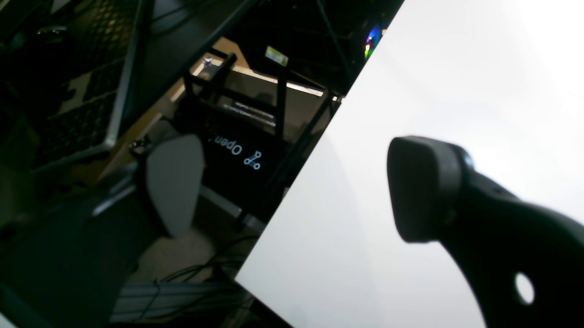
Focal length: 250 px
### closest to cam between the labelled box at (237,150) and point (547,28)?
point (547,28)

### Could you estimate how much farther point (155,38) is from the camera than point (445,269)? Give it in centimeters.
roughly 10.5 centimetres

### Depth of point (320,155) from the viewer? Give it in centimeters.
roughly 30.0 centimetres

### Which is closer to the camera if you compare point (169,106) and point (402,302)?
point (402,302)

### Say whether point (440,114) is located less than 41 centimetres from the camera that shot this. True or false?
true

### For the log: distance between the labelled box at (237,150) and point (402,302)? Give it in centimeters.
roughly 75.2 centimetres

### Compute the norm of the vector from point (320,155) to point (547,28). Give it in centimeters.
roughly 32.9 centimetres

